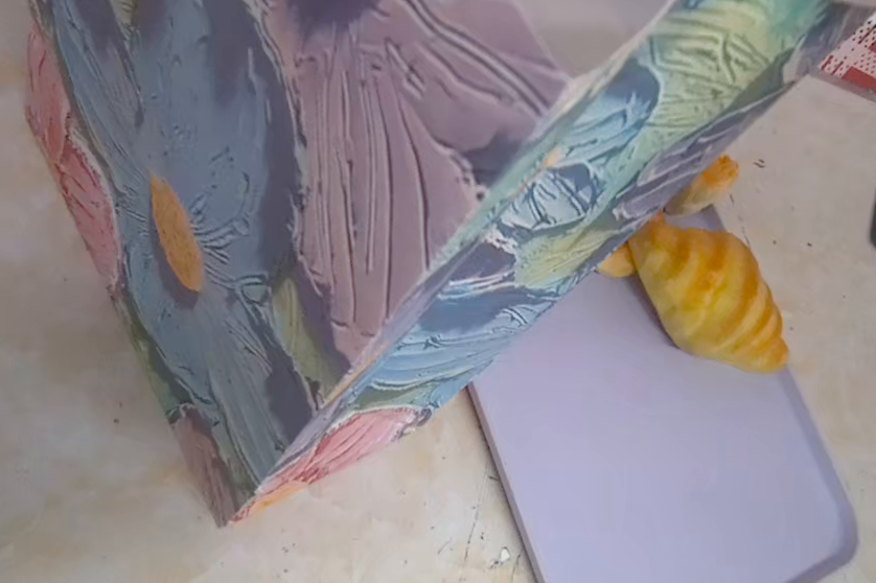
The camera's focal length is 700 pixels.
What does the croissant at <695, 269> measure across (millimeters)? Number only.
68
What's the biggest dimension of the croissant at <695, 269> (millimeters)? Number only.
107
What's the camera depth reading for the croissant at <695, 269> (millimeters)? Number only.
443
